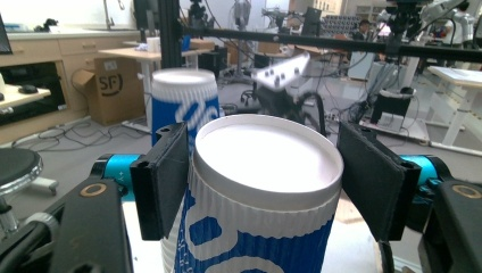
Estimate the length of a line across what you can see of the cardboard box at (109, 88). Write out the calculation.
Physical size ~ 64.4 cm
Edge pixels: (101, 58), (119, 122)
Size in pixels = sqrt((119 - 101)**2 + (122 - 58)**2) = 66 px
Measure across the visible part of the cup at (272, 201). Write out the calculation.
Physical size ~ 5.1 cm
Edge pixels: (189, 188), (335, 211)
Size in pixels = sqrt((335 - 189)**2 + (211 - 188)**2) = 148 px
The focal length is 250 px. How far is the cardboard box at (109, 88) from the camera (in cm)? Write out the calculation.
Distance = focal length * physical size / size in pixels = 250 * 64.4 / 66 = 243.9 cm
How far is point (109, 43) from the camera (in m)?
2.594
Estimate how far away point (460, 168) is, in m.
2.103
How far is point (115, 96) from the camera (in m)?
2.415
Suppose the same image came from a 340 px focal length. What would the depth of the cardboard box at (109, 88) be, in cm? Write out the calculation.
Distance = focal length * physical size / size in pixels = 340 * 64.4 / 66 = 331.8 cm
